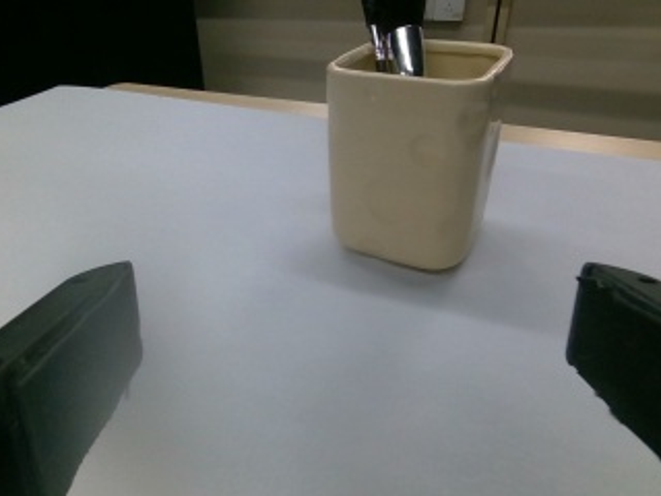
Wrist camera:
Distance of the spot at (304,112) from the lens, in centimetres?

55.3 centimetres.

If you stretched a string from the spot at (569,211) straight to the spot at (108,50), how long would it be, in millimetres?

1160 millimetres.

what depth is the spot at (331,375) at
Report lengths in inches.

8.0 inches.

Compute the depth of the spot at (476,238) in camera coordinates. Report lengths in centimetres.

28.8 centimetres.

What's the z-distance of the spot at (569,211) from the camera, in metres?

0.309 metres.

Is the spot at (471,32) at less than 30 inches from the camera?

No.

